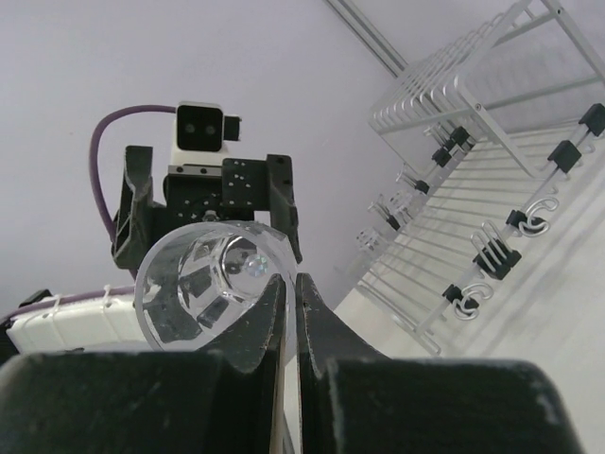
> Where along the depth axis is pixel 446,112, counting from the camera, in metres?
About 0.472 m
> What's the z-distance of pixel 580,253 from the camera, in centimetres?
About 42.7 cm
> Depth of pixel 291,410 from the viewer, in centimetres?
About 67.6 cm
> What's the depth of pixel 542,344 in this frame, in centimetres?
About 38.6 cm
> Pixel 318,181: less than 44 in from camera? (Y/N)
Y
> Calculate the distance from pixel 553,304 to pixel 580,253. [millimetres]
About 74 mm
